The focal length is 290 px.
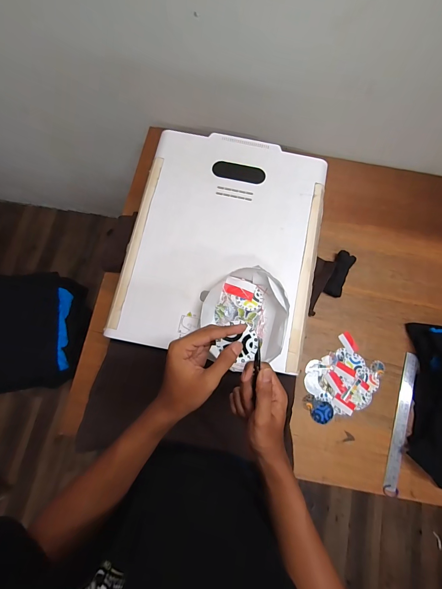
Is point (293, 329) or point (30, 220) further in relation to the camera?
point (30, 220)

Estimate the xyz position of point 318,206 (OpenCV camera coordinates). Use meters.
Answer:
(0.221, -0.199, 0.652)

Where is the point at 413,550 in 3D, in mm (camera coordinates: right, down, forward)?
(895, 1190, 1336)

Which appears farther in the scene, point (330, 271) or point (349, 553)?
point (349, 553)

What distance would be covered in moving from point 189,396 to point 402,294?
2.281 ft

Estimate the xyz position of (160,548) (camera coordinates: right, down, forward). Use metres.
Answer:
(-0.106, 0.446, 0.505)

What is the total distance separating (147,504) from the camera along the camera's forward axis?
54.4cm

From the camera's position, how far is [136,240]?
623mm

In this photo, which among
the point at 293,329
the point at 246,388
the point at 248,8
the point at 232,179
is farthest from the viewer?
the point at 248,8

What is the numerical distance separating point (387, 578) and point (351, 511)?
1.001 ft

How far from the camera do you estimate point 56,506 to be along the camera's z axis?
34.1 centimetres

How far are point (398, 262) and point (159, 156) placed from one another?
69.5 centimetres

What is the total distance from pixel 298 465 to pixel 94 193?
174.4cm

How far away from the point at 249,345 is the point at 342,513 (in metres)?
1.46

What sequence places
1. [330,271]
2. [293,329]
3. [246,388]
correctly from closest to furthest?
[246,388]
[293,329]
[330,271]

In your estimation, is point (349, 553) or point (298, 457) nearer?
point (298, 457)

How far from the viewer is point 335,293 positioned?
2.537 feet

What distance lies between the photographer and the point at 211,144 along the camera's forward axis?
67.2 centimetres

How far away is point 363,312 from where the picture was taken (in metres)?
0.77

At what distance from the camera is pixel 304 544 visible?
36.3cm

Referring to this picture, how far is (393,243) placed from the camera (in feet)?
2.66

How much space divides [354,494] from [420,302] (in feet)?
3.61

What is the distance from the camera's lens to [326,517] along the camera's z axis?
1330mm
